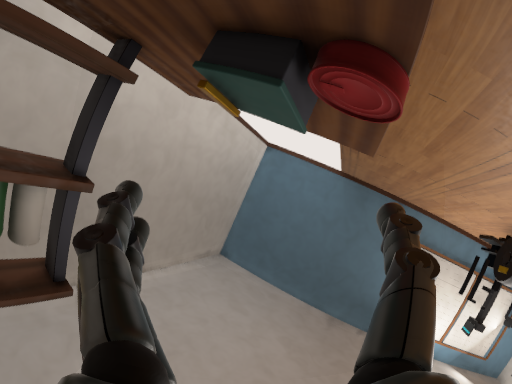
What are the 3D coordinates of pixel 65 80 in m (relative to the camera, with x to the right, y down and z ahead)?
(-1.732, -1.014, 1.532)

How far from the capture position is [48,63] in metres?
1.302

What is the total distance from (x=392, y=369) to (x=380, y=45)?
0.194m

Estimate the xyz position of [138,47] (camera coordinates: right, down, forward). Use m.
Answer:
(-0.203, -0.249, 0.328)

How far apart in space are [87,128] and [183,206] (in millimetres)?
3876

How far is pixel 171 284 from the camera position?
12.428ft

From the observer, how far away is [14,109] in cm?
119.4

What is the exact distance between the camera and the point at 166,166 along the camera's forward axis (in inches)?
129.49

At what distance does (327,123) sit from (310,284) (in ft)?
18.443

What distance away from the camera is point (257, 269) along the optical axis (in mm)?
5862

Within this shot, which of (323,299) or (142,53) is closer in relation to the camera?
(142,53)

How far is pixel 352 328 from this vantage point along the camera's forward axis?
472.9 cm

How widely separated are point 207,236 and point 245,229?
1.150 metres

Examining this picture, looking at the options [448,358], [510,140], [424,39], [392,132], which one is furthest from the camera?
[448,358]

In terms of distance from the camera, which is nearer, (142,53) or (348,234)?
(142,53)

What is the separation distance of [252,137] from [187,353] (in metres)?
4.309

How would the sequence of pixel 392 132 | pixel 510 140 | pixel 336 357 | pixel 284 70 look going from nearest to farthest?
pixel 284 70 < pixel 510 140 < pixel 392 132 < pixel 336 357

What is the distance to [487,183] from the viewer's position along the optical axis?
5.296ft

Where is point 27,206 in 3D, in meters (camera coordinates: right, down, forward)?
(-0.358, 0.023, 0.255)

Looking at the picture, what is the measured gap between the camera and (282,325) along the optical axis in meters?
3.964

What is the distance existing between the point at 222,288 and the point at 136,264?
481.9 cm

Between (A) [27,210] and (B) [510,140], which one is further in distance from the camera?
(B) [510,140]

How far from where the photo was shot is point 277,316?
4236 mm
